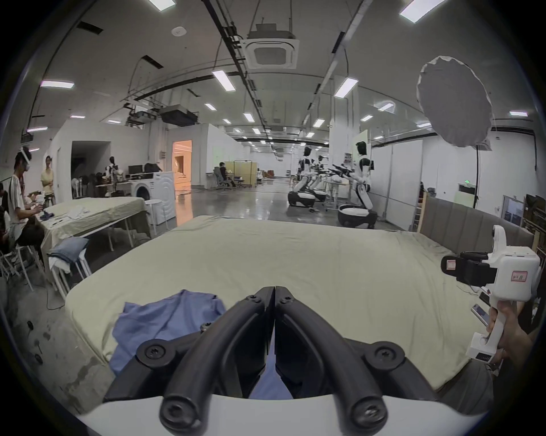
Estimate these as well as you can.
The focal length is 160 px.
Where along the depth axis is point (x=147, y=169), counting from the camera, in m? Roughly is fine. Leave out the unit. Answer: 2.15
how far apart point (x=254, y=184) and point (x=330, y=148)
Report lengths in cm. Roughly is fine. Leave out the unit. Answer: 381
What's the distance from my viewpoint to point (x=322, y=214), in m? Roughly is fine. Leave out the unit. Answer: 3.58
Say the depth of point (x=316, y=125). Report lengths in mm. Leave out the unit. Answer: 6853
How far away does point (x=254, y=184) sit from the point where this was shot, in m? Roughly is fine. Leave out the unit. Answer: 7.60
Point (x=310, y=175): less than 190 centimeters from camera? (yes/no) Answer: no
